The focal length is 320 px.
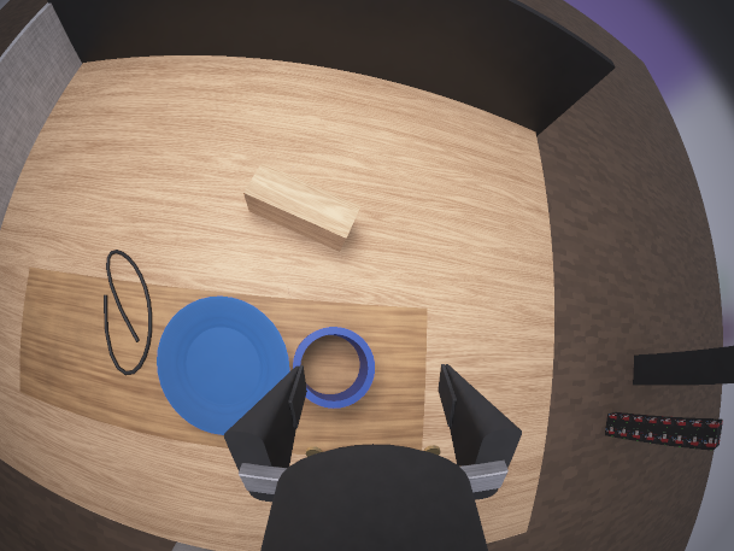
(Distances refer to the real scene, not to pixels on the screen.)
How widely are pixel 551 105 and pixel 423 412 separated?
0.59 meters

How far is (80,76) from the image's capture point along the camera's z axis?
0.38m

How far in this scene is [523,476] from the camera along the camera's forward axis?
411 millimetres

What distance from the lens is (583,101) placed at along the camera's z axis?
1848 mm

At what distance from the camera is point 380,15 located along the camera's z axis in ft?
1.21

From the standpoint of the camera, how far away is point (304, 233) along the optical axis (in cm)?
40.6

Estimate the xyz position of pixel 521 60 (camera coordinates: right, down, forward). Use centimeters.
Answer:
(25.7, -35.8, 40.5)

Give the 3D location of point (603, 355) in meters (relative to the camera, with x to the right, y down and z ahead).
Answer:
(1.278, 0.438, 1.362)

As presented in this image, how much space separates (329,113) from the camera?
1.526ft

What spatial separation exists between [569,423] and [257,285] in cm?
158.7

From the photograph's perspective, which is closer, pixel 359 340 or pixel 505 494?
pixel 359 340

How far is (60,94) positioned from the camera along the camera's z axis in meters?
0.36

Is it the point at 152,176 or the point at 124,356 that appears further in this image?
the point at 152,176

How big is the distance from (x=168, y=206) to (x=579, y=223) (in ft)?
6.08

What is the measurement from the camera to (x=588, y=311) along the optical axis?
1.39m

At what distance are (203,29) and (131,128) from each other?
208 mm

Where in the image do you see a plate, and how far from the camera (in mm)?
[219,361], 355 mm

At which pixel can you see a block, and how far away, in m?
(300, 206), 0.363 m

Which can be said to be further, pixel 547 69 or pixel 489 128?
pixel 489 128
